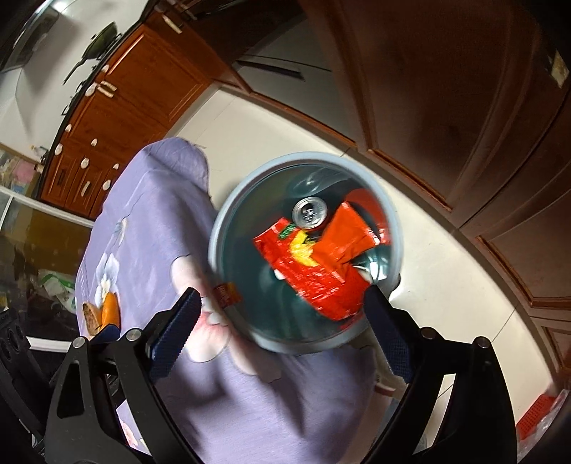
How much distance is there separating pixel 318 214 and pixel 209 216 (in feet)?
0.606

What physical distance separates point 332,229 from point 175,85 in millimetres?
1316

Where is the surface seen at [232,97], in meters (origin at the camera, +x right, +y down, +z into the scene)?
(-0.297, -0.783, 1.105)

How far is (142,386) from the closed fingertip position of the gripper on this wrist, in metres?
0.097

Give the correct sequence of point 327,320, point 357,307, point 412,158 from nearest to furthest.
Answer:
point 357,307, point 327,320, point 412,158

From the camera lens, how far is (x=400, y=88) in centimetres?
25.0

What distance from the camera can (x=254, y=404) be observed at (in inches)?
5.89

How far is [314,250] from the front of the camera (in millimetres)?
314

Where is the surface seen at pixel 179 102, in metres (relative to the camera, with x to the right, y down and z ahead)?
(-0.646, -0.801, 1.095)

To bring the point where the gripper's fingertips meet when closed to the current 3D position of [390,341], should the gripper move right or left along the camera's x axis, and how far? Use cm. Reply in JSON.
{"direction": "right", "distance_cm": 4.4}

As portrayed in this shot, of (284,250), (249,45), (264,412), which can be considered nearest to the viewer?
(264,412)

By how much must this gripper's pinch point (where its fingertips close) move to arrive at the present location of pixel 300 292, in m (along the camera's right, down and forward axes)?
(0.026, 0.056, 0.187)

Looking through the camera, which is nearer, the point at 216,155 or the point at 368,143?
the point at 368,143

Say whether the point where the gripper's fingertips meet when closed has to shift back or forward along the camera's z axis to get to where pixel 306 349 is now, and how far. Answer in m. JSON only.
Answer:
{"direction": "forward", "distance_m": 0.068}

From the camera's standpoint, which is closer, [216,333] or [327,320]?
[216,333]

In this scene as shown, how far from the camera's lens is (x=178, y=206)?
30.0 cm

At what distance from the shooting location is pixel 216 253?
28.2cm

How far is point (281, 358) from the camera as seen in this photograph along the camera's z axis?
22.8 cm

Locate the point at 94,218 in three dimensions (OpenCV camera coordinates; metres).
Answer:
(-1.345, -0.087, 1.139)

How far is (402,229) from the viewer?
1.878ft

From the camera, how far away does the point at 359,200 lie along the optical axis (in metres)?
0.288

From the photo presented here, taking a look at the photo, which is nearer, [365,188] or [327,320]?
[365,188]

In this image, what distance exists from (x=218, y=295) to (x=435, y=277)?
569mm

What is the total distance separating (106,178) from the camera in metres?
1.064

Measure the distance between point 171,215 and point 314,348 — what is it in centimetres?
24.4

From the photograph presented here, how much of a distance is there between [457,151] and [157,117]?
1.451 meters

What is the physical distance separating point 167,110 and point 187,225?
4.030 feet
